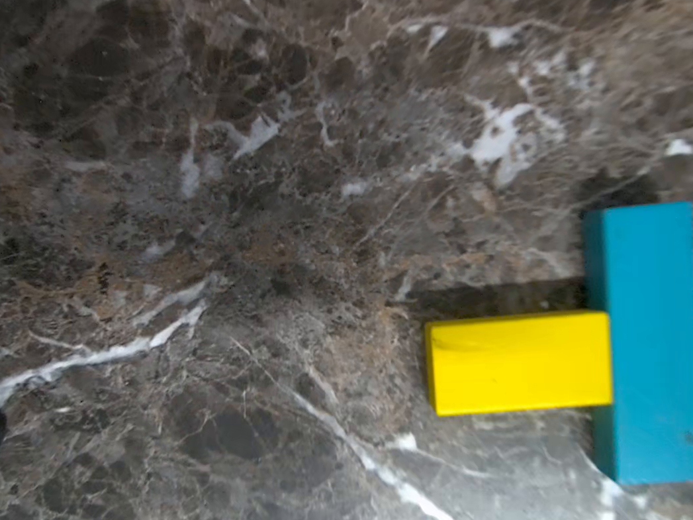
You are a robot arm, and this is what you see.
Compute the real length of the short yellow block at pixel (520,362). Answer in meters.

0.063

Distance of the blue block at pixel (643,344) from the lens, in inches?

6.0

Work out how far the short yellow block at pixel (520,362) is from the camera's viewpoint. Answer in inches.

6.1

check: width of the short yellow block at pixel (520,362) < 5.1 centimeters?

Yes

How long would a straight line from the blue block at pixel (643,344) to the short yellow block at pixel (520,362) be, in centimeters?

4.1

